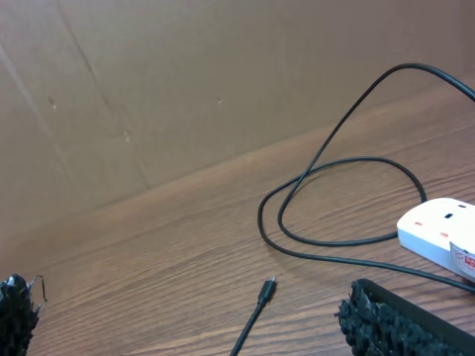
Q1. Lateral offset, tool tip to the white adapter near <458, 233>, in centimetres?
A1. 20.5 cm right.

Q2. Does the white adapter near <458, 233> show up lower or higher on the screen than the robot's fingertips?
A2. Higher.

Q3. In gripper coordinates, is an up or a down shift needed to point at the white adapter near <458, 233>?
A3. Down.

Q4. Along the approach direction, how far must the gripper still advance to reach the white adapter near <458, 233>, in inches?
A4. 5.4 in.

